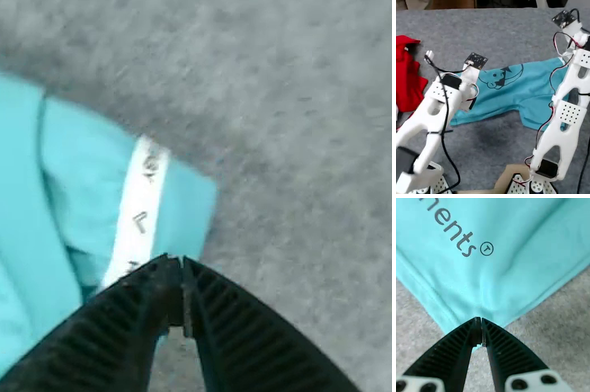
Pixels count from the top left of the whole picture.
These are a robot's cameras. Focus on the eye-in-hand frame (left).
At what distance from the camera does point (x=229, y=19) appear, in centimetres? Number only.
20.8
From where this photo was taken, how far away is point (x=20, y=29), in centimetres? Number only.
18.5
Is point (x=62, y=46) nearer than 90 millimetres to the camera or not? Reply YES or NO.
NO.
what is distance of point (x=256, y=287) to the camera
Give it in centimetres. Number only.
23.3
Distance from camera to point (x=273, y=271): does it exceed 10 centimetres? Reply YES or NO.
YES.
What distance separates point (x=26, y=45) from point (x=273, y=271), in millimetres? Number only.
138
